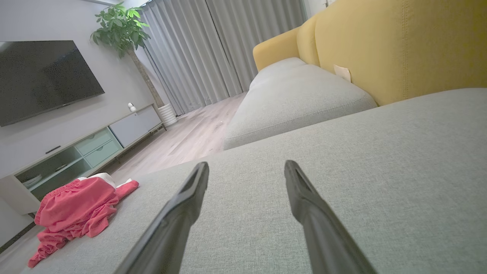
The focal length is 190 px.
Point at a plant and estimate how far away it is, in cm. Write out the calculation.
Location: (121, 26)
Endpoints: (94, 42), (141, 20)
Span in the image = √((141 - 94)² + (42 - 20)²) = 52 px
Physical span ≈ 79.3 cm
Distance from the camera = focal length × physical span / span in the image = 190 × 79.3 / 52 = 289.8 cm
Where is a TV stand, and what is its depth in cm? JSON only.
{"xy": [75, 152], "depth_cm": 188.1}
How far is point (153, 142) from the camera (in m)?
2.829
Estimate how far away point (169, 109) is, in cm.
351.8
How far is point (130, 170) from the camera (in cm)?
200.7
